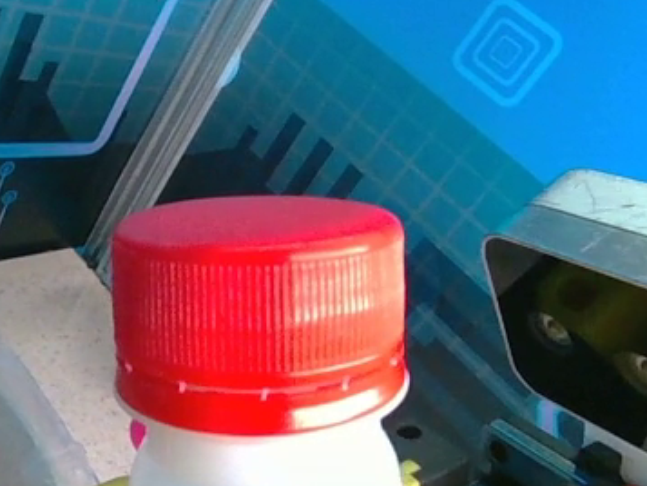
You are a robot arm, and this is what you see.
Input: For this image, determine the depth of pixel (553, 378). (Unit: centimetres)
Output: Depth: 13.8 centimetres.
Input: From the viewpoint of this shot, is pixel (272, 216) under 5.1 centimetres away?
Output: no
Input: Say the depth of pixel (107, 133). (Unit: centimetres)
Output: Pixel (107, 133) sits about 76.6 centimetres away.
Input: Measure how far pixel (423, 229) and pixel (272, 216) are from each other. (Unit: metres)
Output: I get 0.645 metres.
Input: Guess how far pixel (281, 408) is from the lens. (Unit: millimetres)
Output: It's roughly 60 millimetres from the lens.
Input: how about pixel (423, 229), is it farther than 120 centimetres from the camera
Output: no
